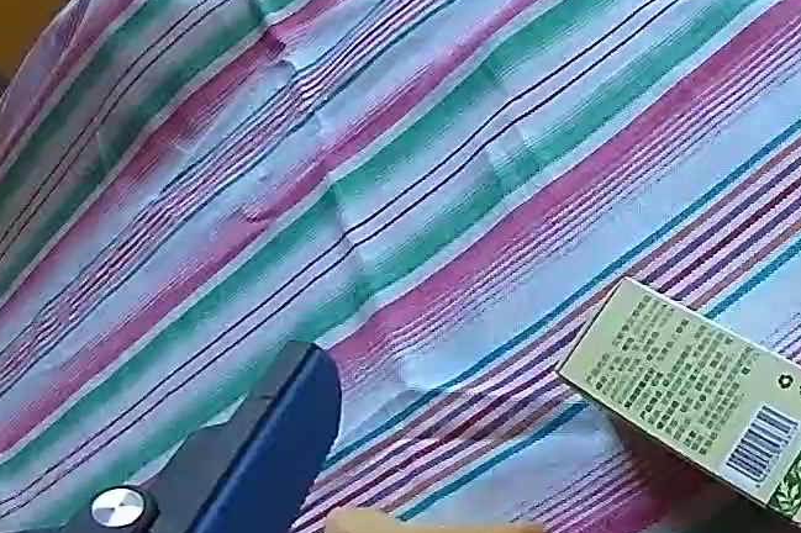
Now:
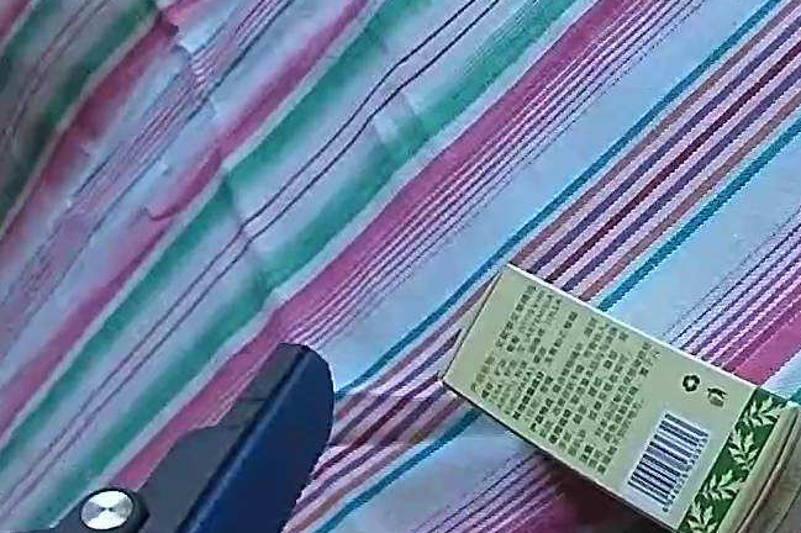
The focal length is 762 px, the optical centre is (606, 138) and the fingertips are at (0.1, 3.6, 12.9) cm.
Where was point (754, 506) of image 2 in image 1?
out of view
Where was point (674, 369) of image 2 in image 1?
[772, 370]
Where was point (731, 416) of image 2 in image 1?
out of view
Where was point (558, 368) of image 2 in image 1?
[669, 365]
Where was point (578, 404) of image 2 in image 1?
[685, 396]
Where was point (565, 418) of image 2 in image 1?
[673, 408]
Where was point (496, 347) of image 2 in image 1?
[612, 345]
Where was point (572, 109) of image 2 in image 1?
[675, 154]
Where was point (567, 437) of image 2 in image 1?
[673, 424]
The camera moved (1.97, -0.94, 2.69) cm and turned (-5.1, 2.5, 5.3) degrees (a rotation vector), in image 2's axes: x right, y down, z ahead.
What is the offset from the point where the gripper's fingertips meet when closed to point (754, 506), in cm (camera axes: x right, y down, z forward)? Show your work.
In image 1: out of view, so can't triangulate
Depth by eye ~ 11.6 cm
Right of the camera ~ 2.5 cm
Down from the camera ~ 6.2 cm
Offset = (right, down, depth) - fingertips = (2.5, 6.2, 11.6) - (0.1, 3.6, 12.9) = (2.4, 2.6, -1.3) cm
Between the fingers? no
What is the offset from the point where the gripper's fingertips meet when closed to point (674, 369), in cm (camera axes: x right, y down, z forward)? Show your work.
In image 1: (772, 370)
Lens distortion: small
Corrected for the turn = (772, 370) rotated by (5.1, -2.5, -5.3) degrees = (751, 282)
Shift in y = 282 - 369 = -87 px
Pixels from centre = 282 - 138 = 144 px
Depth = (focal length * move down - pixels from centre * move ahead) / shift = (762 * (-0.94) - 144 * 2.69) / (-87) = (-716.28 - 387.36) / (-87) = -1103.64 / (-87) = 12.7 cm
Right of the camera ~ 1.2 cm
Down from the camera ~ 4.0 cm
Offset = (right, down, depth) - fingertips = (1.2, 4.0, 12.7) - (0.1, 3.6, 12.9) = (1.1, 0.4, -0.2) cm
Between the fingers? yes
